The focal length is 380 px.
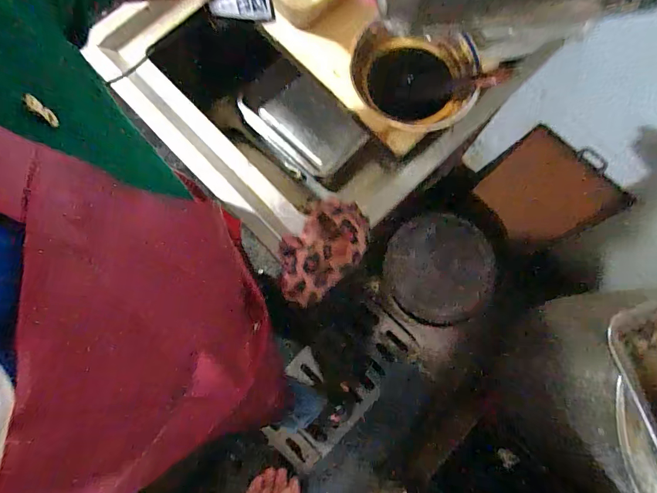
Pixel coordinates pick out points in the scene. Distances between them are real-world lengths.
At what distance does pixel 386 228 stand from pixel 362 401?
619 mm

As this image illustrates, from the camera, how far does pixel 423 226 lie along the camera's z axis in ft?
4.008

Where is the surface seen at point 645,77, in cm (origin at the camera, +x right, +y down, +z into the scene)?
(65.1, -34.6, 78.9)

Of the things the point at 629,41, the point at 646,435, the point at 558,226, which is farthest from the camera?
the point at 558,226

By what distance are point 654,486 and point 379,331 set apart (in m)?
0.844

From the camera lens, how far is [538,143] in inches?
41.54

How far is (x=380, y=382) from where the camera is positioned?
4.400 ft

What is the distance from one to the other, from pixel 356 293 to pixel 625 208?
0.808 m

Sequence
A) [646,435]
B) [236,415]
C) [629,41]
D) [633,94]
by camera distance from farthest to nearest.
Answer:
[236,415] > [633,94] > [629,41] > [646,435]

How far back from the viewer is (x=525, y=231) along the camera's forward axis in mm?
1219

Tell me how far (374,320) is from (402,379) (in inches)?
8.88

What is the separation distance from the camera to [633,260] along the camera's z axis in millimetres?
1032

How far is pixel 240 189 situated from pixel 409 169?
0.926 ft

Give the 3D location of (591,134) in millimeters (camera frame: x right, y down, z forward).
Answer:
(649, -277, 944)

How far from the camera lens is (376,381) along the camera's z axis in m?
1.338

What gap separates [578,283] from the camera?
115.4 cm

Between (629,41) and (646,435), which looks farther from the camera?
(629,41)

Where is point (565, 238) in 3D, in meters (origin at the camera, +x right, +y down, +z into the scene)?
(0.710, -0.023, 1.143)

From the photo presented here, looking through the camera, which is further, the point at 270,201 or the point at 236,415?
the point at 236,415

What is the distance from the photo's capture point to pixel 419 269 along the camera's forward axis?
4.030 ft

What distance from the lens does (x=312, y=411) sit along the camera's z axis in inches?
50.53

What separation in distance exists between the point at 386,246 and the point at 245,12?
94.2 cm

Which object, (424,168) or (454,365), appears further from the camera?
(454,365)
